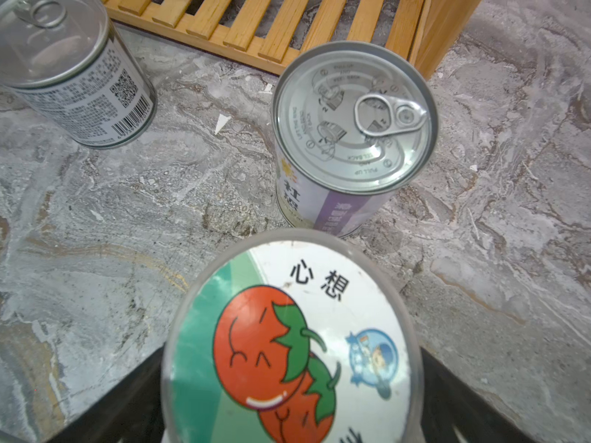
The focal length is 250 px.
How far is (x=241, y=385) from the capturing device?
0.258 ft

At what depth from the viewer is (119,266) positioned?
17.1 cm

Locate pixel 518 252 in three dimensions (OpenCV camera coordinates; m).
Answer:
(0.164, 0.021, 0.185)

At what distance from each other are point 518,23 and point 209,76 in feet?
0.99

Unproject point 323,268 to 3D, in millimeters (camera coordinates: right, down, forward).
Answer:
(10, 16, 89)

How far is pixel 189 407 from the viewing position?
0.08 metres

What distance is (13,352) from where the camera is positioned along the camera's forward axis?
0.15 meters

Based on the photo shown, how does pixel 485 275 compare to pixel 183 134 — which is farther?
pixel 183 134

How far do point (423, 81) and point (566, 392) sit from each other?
8.03 inches

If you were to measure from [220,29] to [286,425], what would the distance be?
0.826 ft

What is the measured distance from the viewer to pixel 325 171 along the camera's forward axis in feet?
0.35

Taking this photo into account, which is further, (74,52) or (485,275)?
(485,275)

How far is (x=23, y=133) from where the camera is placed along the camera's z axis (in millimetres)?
195

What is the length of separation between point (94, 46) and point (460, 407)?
23.4 cm

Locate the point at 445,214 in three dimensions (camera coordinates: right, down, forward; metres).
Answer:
(0.114, -0.005, 0.190)

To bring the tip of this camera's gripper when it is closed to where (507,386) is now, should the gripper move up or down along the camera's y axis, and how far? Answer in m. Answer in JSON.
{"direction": "down", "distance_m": 0.049}

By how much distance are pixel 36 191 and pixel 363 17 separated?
0.951 ft

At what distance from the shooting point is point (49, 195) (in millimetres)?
183

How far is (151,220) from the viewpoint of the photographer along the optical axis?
180 mm

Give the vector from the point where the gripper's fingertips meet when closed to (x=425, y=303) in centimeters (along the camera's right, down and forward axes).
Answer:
(9.0, 0.3, 7.7)

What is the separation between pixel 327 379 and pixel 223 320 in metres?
0.04

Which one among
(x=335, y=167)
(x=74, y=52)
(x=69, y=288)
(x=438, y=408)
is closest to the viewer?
(x=438, y=408)

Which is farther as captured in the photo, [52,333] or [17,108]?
[17,108]

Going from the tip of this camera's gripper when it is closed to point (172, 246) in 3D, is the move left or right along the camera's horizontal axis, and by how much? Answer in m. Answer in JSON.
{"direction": "left", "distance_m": 0.087}

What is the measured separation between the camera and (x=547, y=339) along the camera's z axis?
0.17 metres

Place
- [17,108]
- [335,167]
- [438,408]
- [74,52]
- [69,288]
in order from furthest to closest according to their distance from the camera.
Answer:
[17,108] → [69,288] → [74,52] → [335,167] → [438,408]

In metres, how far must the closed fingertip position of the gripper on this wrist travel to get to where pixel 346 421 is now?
0.03
